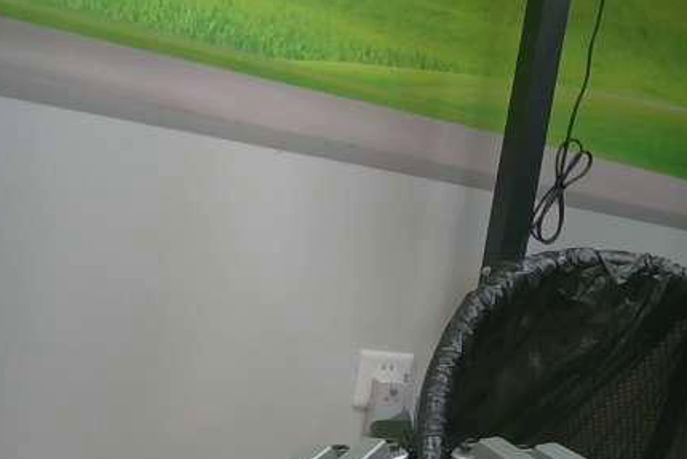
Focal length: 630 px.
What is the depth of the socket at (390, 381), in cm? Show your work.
Real size ≈ 8.0 cm
Opposite edges: (357, 378), (411, 383)
Apparent size = √((411 − 357)² + (383 − 378)²) = 54 px
Distance = focal length × real size / apparent size = 630 × 8.0 / 54 = 93.3 cm
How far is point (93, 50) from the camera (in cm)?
72.6
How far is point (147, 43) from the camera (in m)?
0.746
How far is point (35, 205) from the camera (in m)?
0.726
